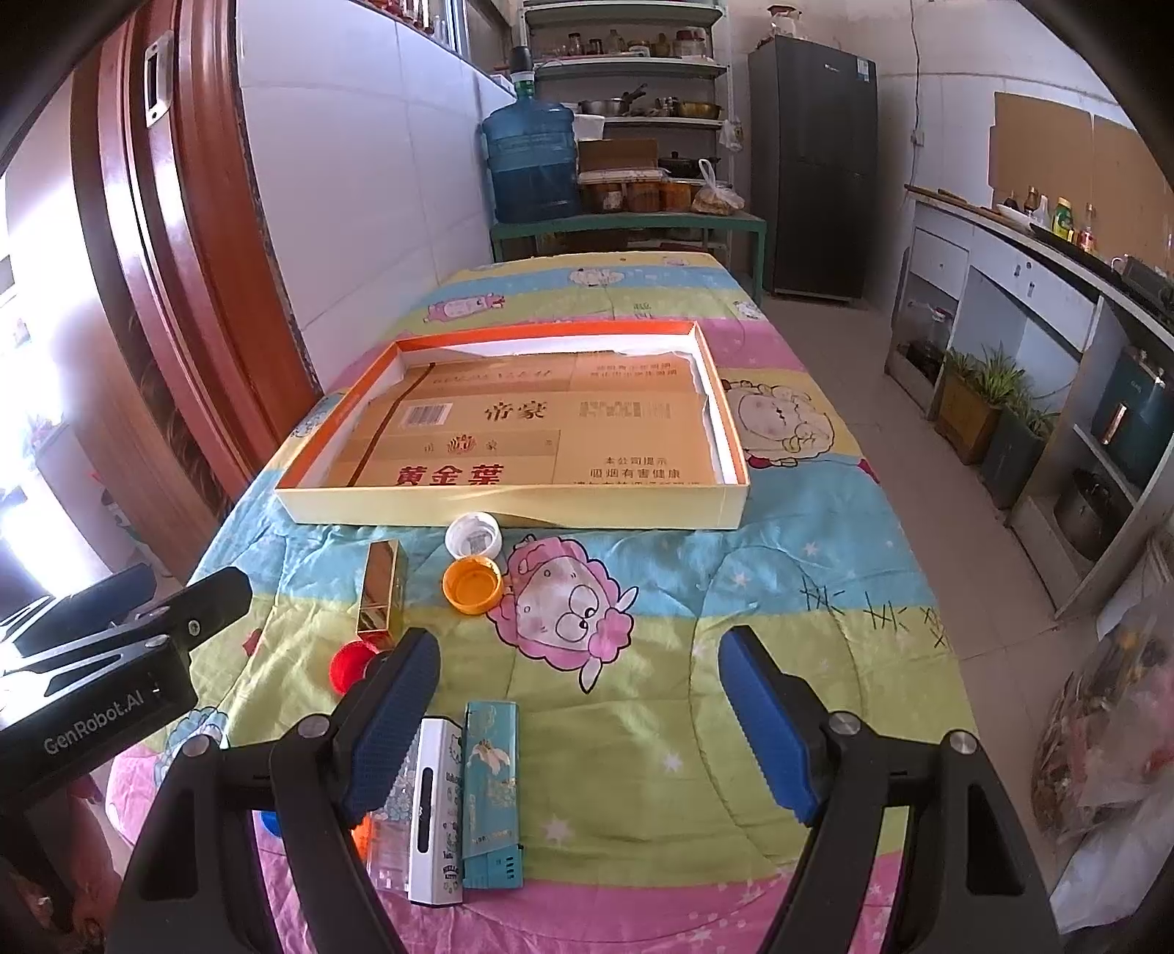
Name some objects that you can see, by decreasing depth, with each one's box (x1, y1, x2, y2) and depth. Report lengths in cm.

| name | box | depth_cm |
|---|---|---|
| black cooking pot | [658, 150, 720, 179] | 177.8 |
| blue water jug | [482, 67, 580, 223] | 96.8 |
| shallow cardboard box | [326, 352, 717, 488] | 32.5 |
| white bottle cap | [445, 511, 503, 559] | 25.2 |
| shallow cardboard box | [277, 320, 749, 529] | 25.1 |
| orange bottle cap | [442, 556, 504, 616] | 22.7 |
| red bottle cap | [329, 641, 379, 695] | 19.1 |
| teal rectangular box | [462, 702, 523, 889] | 13.2 |
| white rectangular box | [407, 717, 463, 906] | 11.3 |

